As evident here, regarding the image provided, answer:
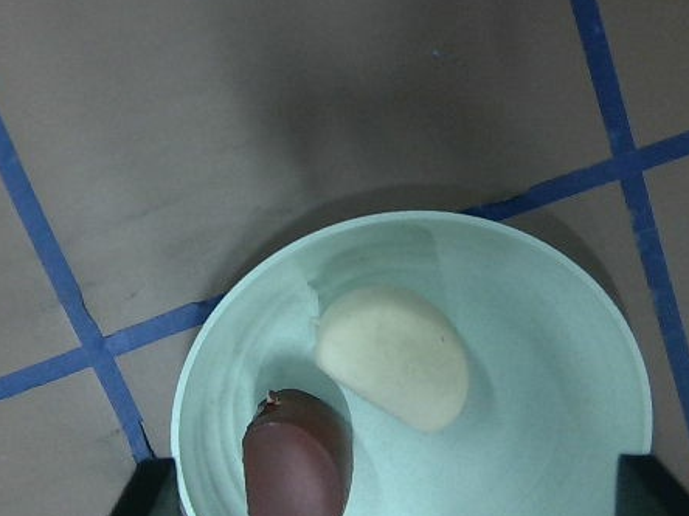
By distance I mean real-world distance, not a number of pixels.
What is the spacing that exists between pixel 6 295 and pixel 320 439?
5.42 inches

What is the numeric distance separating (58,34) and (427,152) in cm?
14.5

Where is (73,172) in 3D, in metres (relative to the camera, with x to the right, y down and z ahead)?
(-0.105, -0.033, 0.275)

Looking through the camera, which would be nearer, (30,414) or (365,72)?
(365,72)

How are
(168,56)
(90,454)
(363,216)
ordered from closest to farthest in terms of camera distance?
(168,56), (363,216), (90,454)

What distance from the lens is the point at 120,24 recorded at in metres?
0.259

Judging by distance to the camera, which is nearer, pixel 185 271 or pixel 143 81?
pixel 143 81

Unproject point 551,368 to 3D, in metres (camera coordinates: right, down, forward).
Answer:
(0.085, 0.045, 0.300)

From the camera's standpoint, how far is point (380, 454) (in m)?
0.313

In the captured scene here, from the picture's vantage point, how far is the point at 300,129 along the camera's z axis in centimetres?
27.4

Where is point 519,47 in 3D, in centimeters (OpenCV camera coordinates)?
(6.6, -8.0, 26.8)

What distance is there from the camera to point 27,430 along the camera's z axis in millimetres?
307

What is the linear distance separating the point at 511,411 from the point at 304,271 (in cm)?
10.8

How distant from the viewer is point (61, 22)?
10.17 inches

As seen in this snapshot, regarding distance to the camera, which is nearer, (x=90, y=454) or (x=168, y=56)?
(x=168, y=56)

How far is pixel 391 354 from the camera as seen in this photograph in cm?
27.0

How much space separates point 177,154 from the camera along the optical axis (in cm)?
27.5

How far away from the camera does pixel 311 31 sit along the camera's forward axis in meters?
0.263

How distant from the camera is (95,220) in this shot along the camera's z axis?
281 mm

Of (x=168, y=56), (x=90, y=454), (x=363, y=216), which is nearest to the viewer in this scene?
(x=168, y=56)

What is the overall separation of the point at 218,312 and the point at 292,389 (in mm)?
52

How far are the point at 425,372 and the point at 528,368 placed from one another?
5.4 cm
